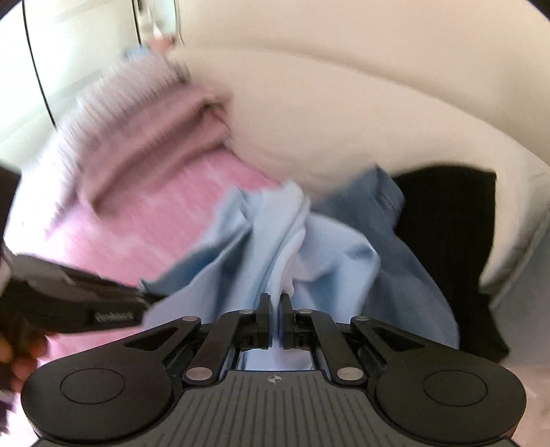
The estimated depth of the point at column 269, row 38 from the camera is 64.4cm.
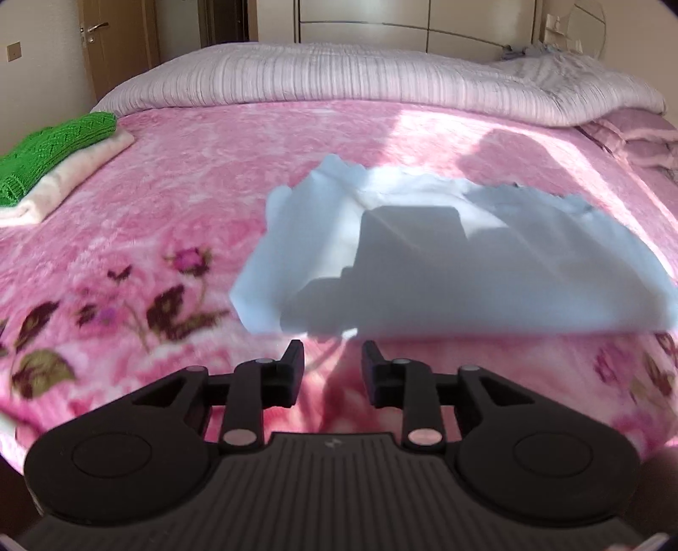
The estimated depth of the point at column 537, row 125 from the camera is 69.7cm.
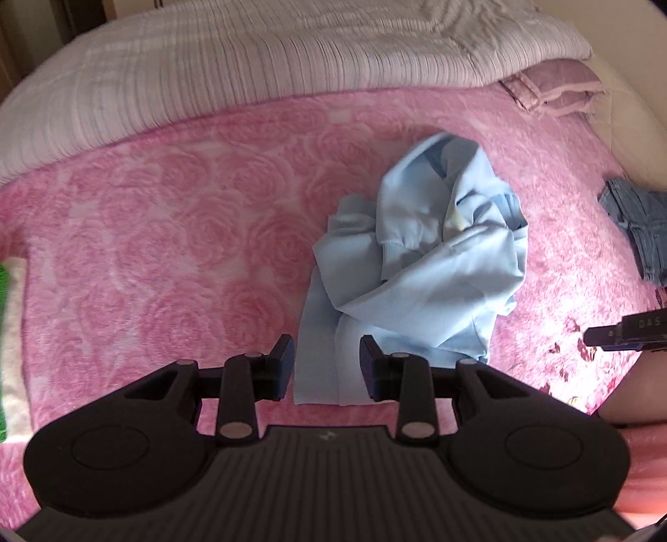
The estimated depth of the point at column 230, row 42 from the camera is 52.4cm.
